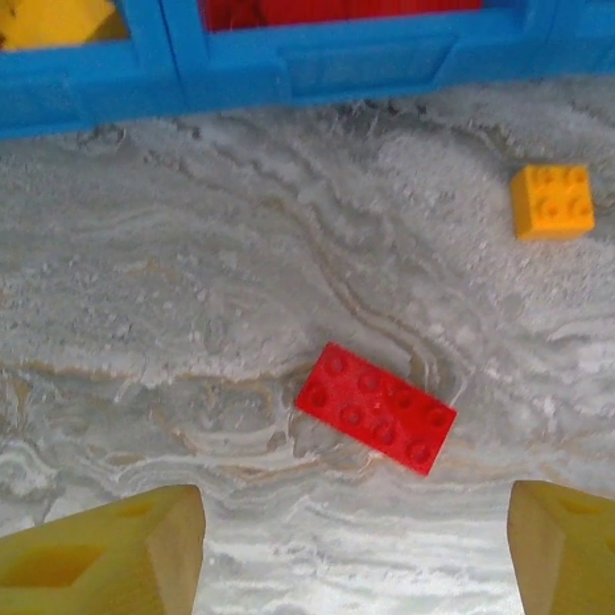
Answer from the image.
1. Sanity check: how long is the red brick located at x=376, y=408 really? Measure in mm.
about 64 millimeters
2. I'd like the distance from the camera to the red brick located at x=376, y=408. Measure in mm.
about 218 millimeters
3. I'd like to know the width of the red brick located at x=376, y=408. Measure in mm.
about 31 millimeters
4. check: width of the orange brick located at x=552, y=198 < 50 millimeters? (yes/no)
yes
5. How far is the red brick located at x=376, y=408 to the orange brick located at x=552, y=198? Measure in mm.
about 129 millimeters
